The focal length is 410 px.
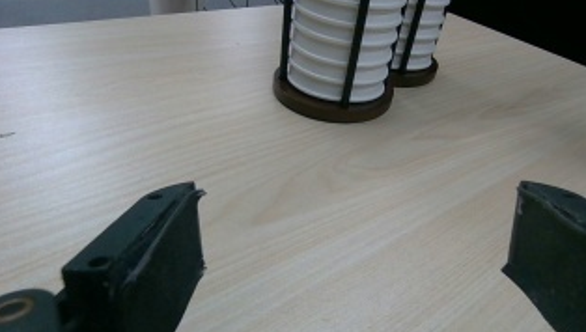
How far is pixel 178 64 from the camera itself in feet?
1.238

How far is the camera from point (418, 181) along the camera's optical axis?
0.876 ft

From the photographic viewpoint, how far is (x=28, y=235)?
211 millimetres

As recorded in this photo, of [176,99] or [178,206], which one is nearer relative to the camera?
[178,206]

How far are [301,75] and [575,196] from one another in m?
0.252

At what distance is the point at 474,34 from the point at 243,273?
18.67 inches

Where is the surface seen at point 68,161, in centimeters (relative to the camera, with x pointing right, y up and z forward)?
(-13.7, 0.3, 25.9)

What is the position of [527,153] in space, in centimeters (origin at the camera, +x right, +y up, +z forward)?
(18.4, 1.0, 30.5)

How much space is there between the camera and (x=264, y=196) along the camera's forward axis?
24.6 cm

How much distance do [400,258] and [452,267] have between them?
0.029 m

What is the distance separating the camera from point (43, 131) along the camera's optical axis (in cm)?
28.1

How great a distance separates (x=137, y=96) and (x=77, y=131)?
0.192 feet

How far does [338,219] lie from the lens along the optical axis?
0.235 metres

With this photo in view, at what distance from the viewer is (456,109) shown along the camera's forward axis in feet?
1.158

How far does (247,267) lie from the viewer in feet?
0.668

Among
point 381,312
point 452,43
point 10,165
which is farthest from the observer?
point 452,43

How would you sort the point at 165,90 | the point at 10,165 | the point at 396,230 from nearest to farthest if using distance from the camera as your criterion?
the point at 396,230
the point at 10,165
the point at 165,90

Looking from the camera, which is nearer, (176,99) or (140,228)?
(140,228)

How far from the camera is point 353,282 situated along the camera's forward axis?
199mm

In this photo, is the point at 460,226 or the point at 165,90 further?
the point at 165,90

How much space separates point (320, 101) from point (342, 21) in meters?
0.064

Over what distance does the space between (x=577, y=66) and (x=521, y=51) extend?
67 mm

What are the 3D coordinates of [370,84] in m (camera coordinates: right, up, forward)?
(0.061, 0.064, 0.316)
